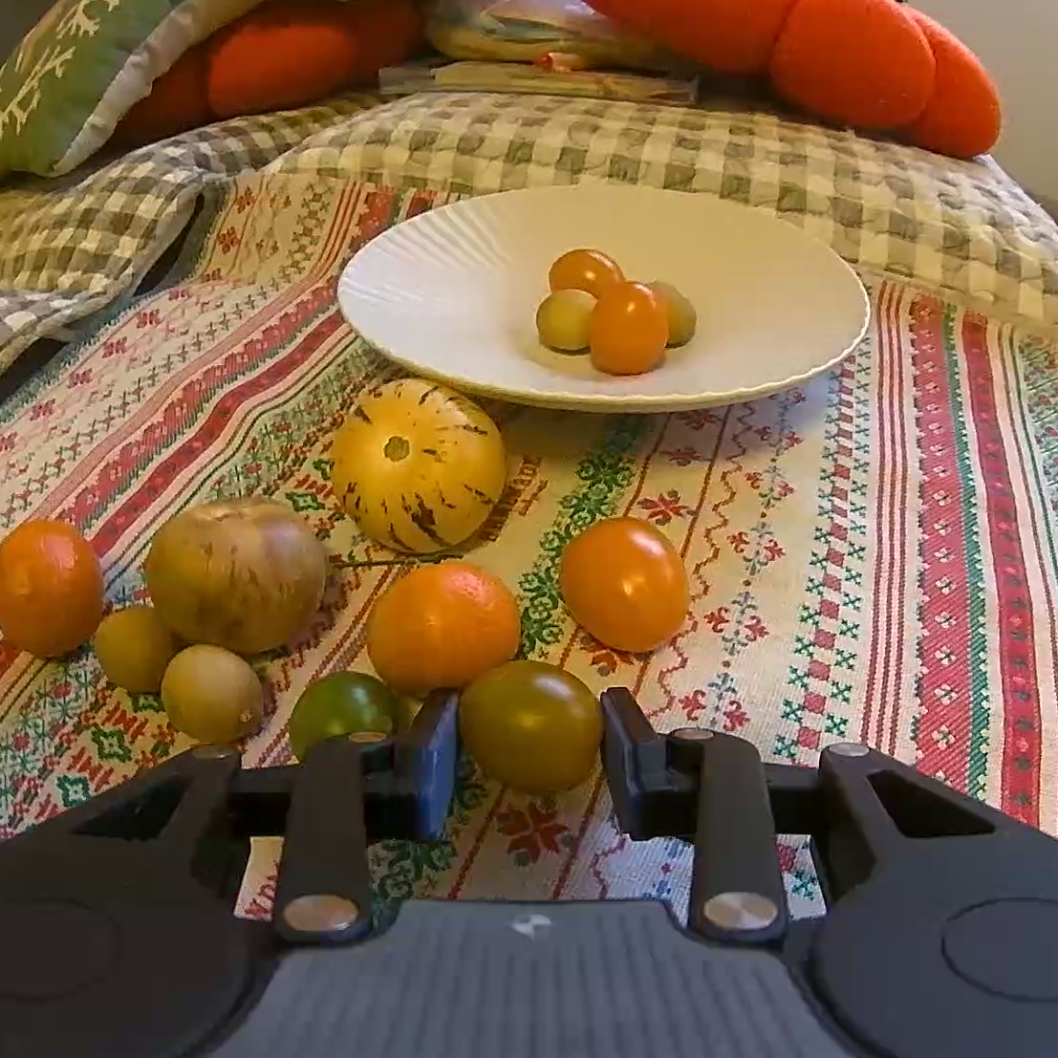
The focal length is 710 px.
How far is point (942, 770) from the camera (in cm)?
15.9
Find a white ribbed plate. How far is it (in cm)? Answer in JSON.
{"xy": [459, 302], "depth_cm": 29.5}
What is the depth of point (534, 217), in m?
0.333
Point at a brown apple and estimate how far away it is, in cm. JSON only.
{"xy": [236, 572], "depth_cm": 16.9}
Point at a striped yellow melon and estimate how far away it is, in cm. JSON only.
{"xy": [418, 464], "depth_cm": 19.6}
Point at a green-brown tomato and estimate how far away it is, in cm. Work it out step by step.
Location: (532, 724)
Edge pixels: (526, 661), (535, 794)
Span in the image = √((535 - 526)² + (794 - 661)²) = 133 px
Actual span ≈ 2.6 cm
Distance from the camera = focal length × actual span / span in the image = 710 × 2.6 / 133 = 13.9 cm
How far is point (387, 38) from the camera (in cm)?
52.8
